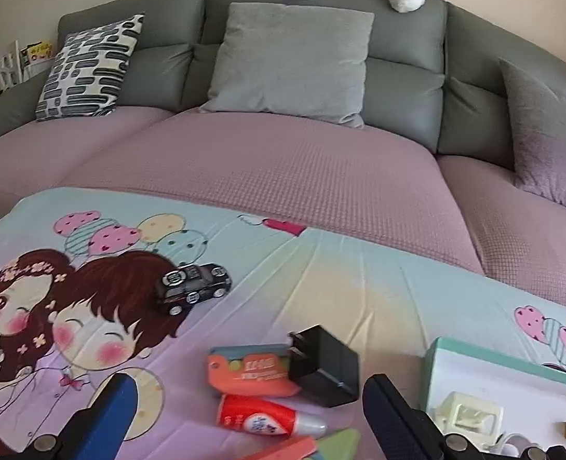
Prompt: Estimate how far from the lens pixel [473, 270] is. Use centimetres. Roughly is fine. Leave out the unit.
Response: 41

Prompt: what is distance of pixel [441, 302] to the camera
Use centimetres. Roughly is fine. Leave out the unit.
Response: 30

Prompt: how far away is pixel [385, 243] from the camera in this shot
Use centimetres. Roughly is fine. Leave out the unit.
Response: 41

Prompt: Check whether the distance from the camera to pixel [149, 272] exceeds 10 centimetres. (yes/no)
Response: Yes.

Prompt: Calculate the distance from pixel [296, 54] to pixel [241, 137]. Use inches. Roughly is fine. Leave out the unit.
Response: 12

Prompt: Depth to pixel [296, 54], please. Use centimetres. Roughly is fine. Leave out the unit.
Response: 72

